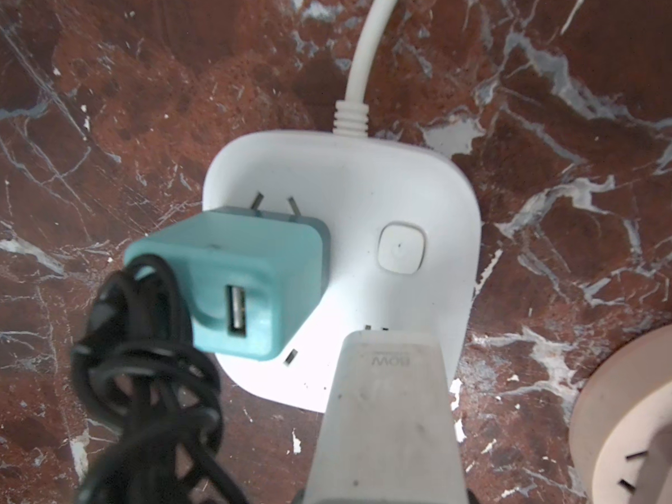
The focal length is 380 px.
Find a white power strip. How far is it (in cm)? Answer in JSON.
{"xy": [350, 193], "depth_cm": 12.4}
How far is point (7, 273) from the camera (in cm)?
19.4
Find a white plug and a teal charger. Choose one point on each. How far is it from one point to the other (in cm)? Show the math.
White plug: at (389, 449), depth ≈ 7.6 cm
Teal charger: at (234, 280), depth ≈ 8.8 cm
Difference across the image ≈ 4.8 cm
Depth difference = 8.8 - 7.6 = 1.2 cm
Straight-line distance = sqrt(difference across the image^2 + depth difference^2) = sqrt(4.8^2 + 1.2^2) = 4.9 cm
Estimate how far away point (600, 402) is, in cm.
14.9
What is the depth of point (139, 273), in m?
0.086
